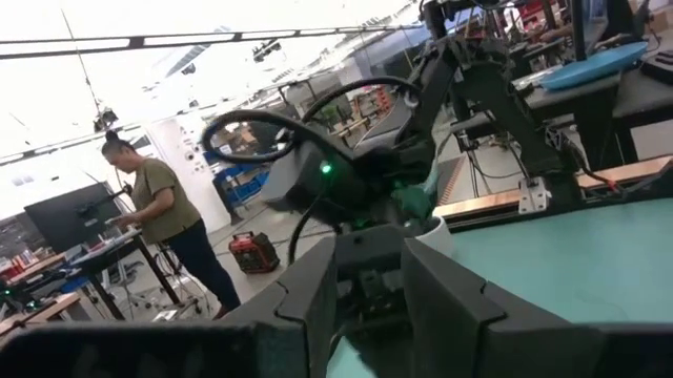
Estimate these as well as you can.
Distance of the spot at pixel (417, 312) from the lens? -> around 8.9 cm
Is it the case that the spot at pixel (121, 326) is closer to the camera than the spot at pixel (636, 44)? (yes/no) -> yes
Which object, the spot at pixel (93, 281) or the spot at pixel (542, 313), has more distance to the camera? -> the spot at pixel (93, 281)
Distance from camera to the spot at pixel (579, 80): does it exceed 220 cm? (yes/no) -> no
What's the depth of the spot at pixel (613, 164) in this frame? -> around 92.0 cm
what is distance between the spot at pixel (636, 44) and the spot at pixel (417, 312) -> around 119.7 cm
